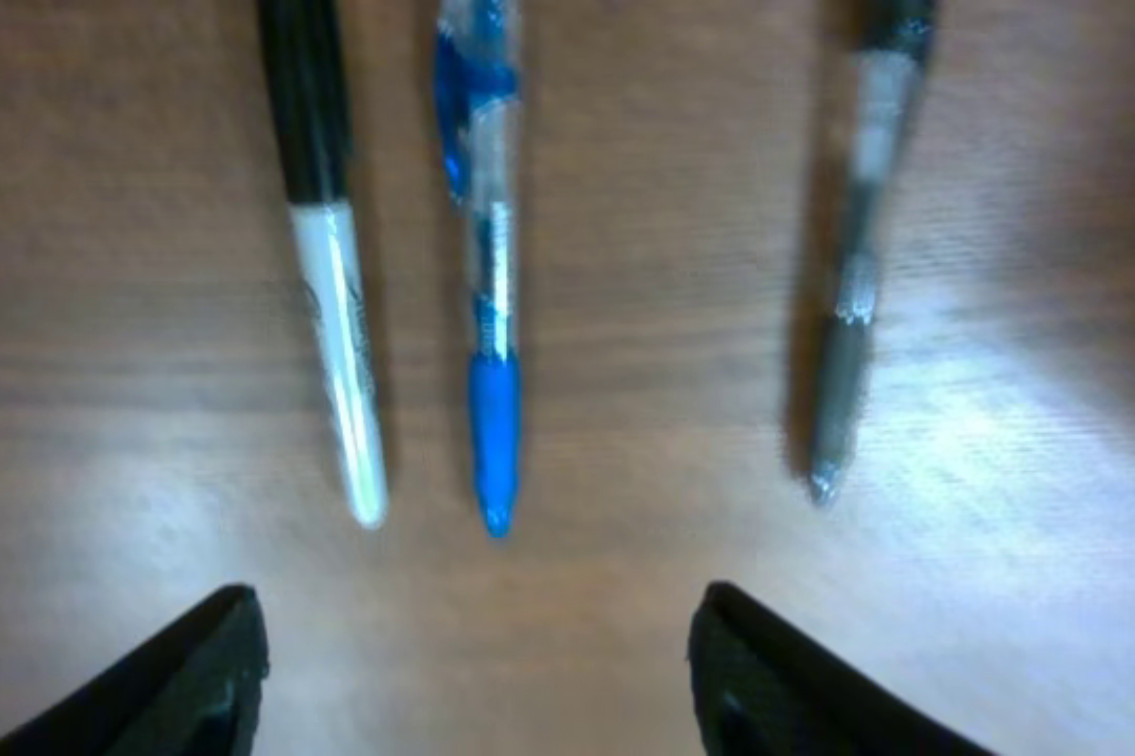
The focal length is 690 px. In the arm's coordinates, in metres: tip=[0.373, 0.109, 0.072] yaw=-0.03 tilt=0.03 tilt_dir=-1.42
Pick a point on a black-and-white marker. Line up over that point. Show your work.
Black-and-white marker: pixel (331, 295)
Where the gripper would land: (484, 381)
Offset right in the image ≈ -0.033 m
Offset up in the image ≈ 0.022 m
Image right, in the arm's axes = (cos(yaw), sin(yaw)) = (cos(-0.03), sin(-0.03)) = (1.000, -0.030)
Image up, in the arm's axes = (-sin(yaw), cos(yaw)) = (0.030, 1.000)
Move = offset right × image right + offset up × image up = -0.033 × (1.000, -0.030) + 0.022 × (0.030, 1.000) = (-0.032, 0.023) m
New position = tip + move = (0.373, 0.109) + (-0.032, 0.023) = (0.341, 0.132) m
Distance to move = √((-0.032)² + 0.023²) = 0.039 m
Lined up to begin with (within 0.02 m)? 0.039 ≥ 0.02, so no
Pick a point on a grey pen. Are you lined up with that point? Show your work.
Grey pen: pixel (850, 295)
Where the gripper would land: (484, 381)
Offset right in the image ≈ 0.082 m
Offset up in the image ≈ 0.020 m
Image right, in the arm's axes = (cos(yaw), sin(yaw)) = (cos(-0.03), sin(-0.03)) = (1.000, -0.030)
Image up, in the arm's axes = (-sin(yaw), cos(yaw)) = (0.030, 1.000)
Move = offset right × image right + offset up × image up = 0.082 × (1.000, -0.030) + 0.020 × (0.030, 1.000) = (0.083, 0.018) m
New position = tip + move = (0.373, 0.109) + (0.083, 0.018) = (0.456, 0.127) m
Distance to move = √(0.083² + 0.018²) = 0.085 m
Lined up (within 0.02 m)? 0.085 ≥ 0.02, so no
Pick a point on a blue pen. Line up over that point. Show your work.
Blue pen: pixel (486, 316)
Where the gripper would land: (484, 381)
Offset right in the image ≈ 0.001 m
Offset up in the image ≈ 0.016 m
Image right, in the arm's axes = (cos(yaw), sin(yaw)) = (cos(-0.03), sin(-0.03)) = (1.000, -0.030)
Image up, in the arm's axes = (-sin(yaw), cos(yaw)) = (0.030, 1.000)
Move = offset right × image right + offset up × image up = 0.001 × (1.000, -0.030) + 0.016 × (0.030, 1.000) = (0.001, 0.016) m
New position = tip + move = (0.373, 0.109) + (0.001, 0.016) = (0.374, 0.125) m
Distance to move = √(0.001² + 0.016²) = 0.016 m
Lined up to begin with (within 0.02 m)? 0.016 < 0.02, so yes
